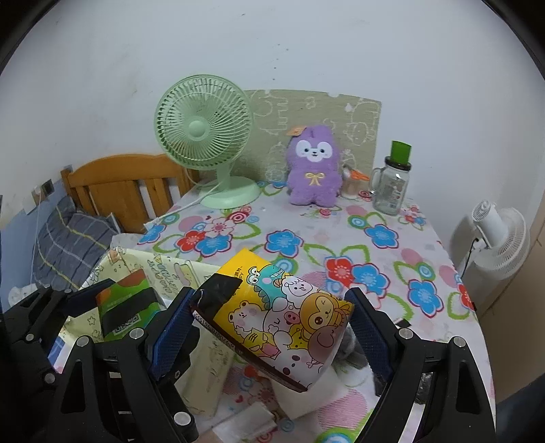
Q: Does the surface at (197,243) lie beyond 200 mm of the camera?
A: yes
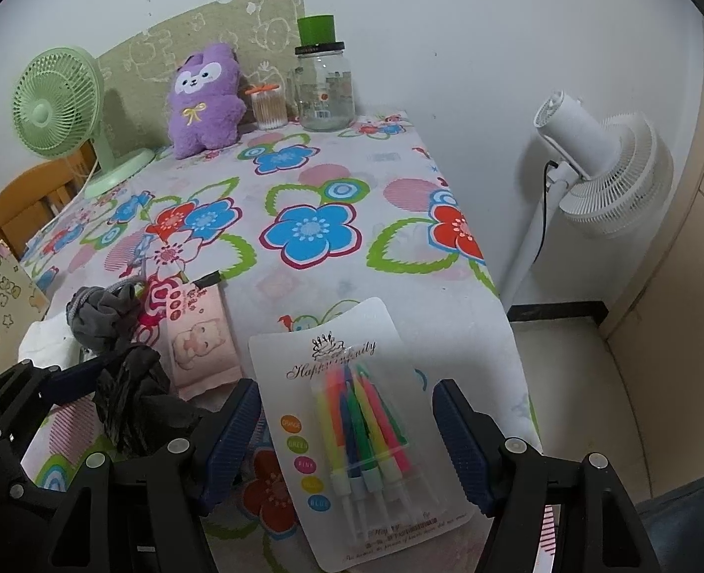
Q: Does the surface at (337,353) lie beyond 80 mm of the camera?
A: yes
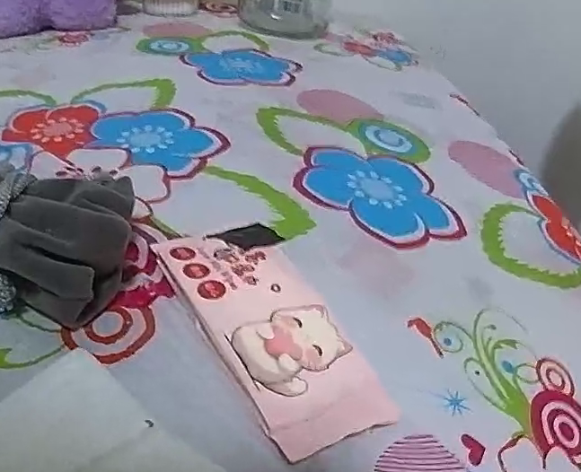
Q: Does the surface at (118,158) lie beyond 400 mm of the camera?
A: no
